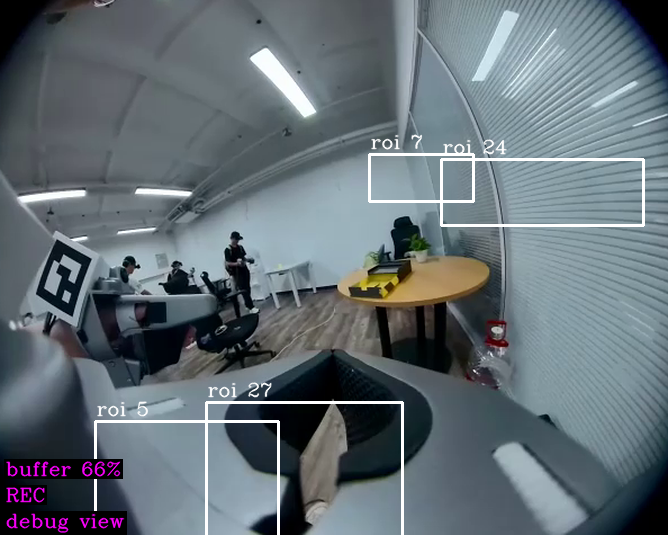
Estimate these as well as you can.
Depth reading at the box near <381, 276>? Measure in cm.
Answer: I'd estimate 101cm.
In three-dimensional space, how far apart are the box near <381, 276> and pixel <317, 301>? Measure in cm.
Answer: Looks like 226cm.
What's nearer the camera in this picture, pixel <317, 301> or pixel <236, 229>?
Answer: That would be pixel <317, 301>.
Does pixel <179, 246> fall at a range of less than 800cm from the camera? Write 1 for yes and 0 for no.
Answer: 1
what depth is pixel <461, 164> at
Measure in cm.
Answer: Close to 90cm.
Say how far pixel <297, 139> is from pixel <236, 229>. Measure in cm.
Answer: That's roughly 276cm.
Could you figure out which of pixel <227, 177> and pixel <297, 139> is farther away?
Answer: The more distant is pixel <227, 177>.
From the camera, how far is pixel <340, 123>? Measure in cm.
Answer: That's 266cm.
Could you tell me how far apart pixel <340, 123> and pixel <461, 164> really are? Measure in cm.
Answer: approx 282cm
